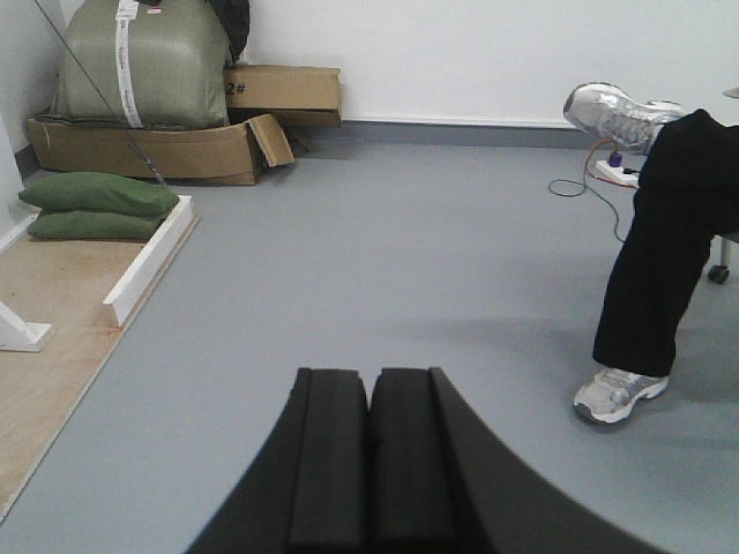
For this image, determine the depth of the point at column 715, row 34.
Approx. 2.45 m.
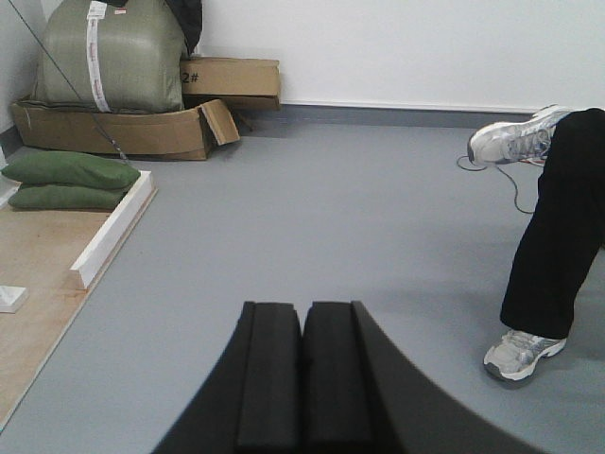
For this image, determine the depth of the point at column 34, row 415.
Approx. 1.10 m.
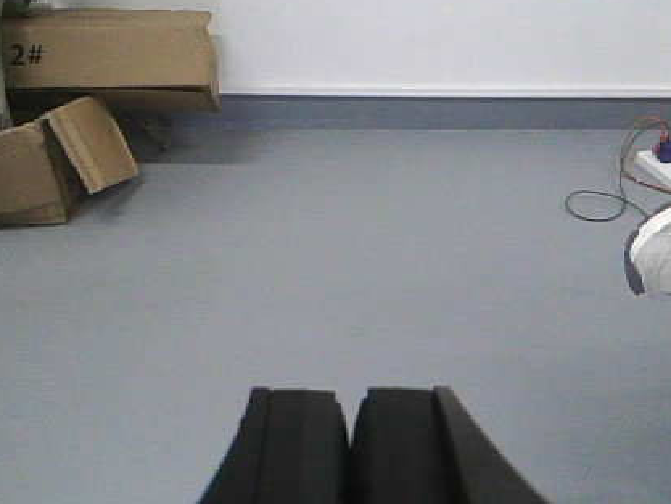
For this image, determine the depth of the point at column 240, row 467.
Approx. 0.10 m.
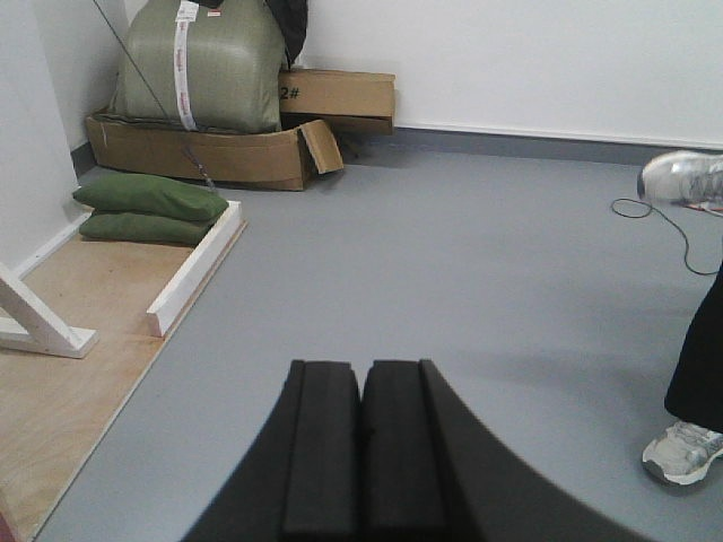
For this image, determine the depth of the point at column 671, row 324.
Approx. 1.61 m.
